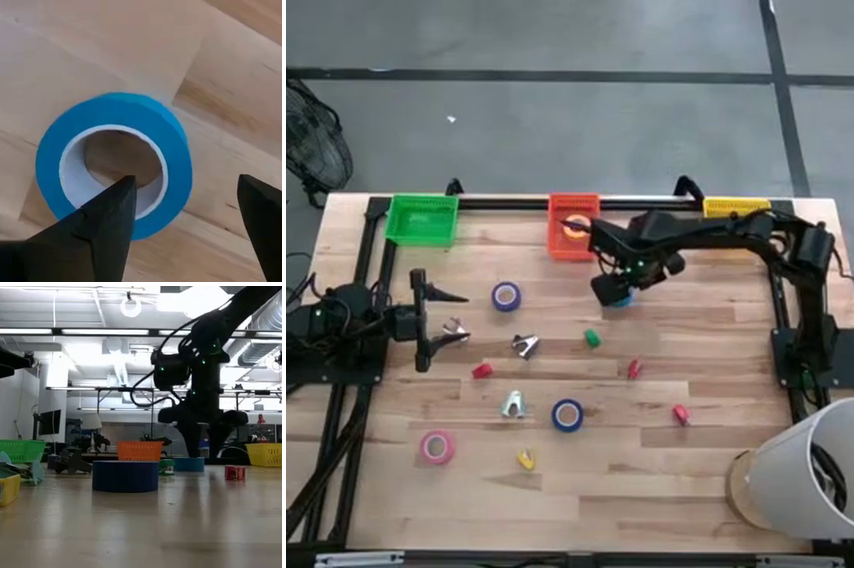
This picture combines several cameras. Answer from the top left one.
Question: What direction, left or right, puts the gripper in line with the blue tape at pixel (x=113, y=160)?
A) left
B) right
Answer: A

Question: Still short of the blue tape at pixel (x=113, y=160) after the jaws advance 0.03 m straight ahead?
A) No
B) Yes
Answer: A

